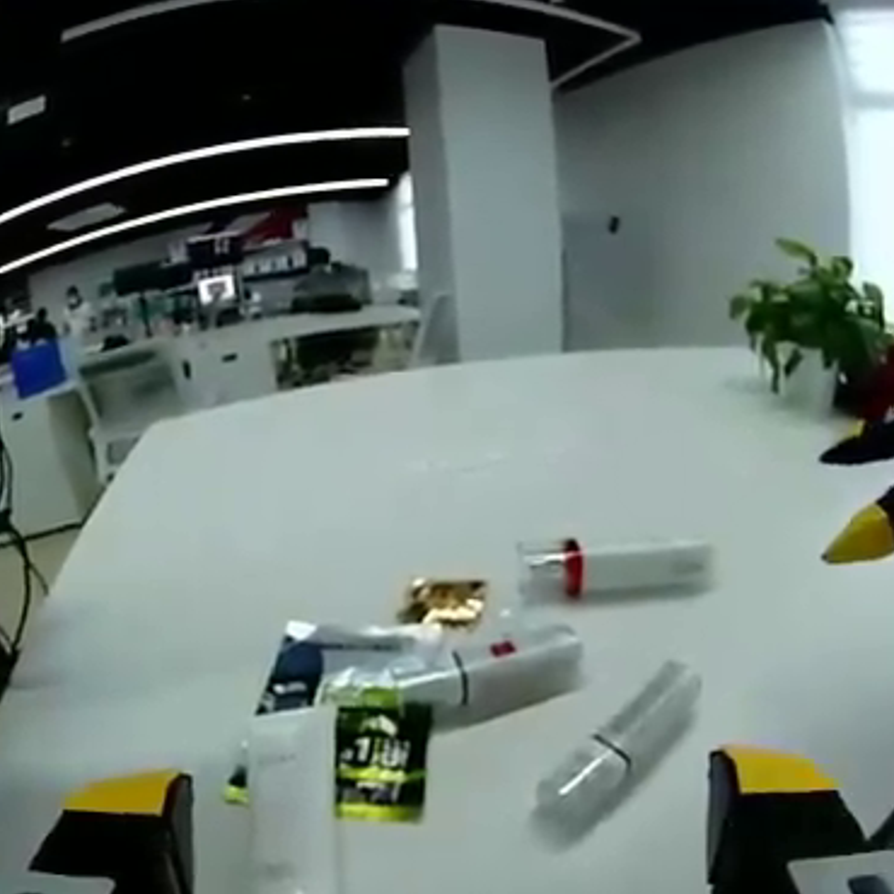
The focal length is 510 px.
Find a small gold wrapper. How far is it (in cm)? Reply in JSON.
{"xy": [438, 600], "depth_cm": 41.0}
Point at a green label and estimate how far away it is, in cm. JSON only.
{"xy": [380, 757], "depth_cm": 27.8}
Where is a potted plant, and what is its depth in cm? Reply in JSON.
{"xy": [815, 322], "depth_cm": 73.0}
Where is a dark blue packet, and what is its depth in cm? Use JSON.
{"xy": [291, 668], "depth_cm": 34.5}
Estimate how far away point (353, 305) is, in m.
2.94
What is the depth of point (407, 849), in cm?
22.8
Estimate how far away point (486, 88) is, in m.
2.13
